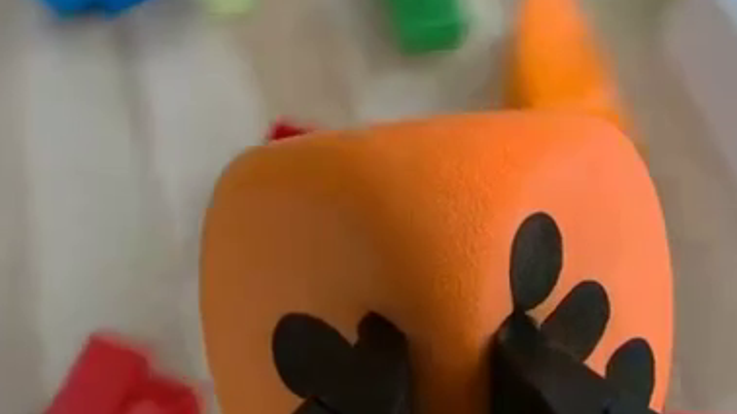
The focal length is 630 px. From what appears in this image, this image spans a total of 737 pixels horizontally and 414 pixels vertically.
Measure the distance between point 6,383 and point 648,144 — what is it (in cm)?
27.7

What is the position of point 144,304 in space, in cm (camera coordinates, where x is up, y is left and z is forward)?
(-3.5, 8.0, 23.0)

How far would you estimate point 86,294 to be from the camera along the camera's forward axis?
0.754 feet

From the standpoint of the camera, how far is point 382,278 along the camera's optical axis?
0.098 meters

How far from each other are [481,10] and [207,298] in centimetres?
23.7

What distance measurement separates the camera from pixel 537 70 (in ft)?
0.867

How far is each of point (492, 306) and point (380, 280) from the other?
0.058 ft

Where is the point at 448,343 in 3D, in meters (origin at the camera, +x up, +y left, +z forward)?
(-0.020, -0.012, 0.092)

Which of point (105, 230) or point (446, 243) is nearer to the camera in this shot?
point (446, 243)

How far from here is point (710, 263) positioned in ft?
0.858

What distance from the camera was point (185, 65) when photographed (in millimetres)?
287

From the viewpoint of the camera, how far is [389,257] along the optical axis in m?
0.097

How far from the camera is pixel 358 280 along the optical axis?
0.102 meters

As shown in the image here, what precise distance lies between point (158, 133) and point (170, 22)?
0.203 ft

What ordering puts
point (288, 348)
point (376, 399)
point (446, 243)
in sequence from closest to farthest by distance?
point (376, 399) < point (446, 243) < point (288, 348)

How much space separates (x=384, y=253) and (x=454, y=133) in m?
0.025

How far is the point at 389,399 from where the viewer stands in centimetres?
7.2

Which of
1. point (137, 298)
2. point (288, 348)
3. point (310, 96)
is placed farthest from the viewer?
point (310, 96)

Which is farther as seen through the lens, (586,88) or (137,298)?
(586,88)

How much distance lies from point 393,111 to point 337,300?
188 millimetres

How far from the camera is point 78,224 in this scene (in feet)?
0.798

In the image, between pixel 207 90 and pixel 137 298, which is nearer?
pixel 137 298

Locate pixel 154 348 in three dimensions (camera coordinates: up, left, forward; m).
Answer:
(-0.050, 0.075, 0.222)
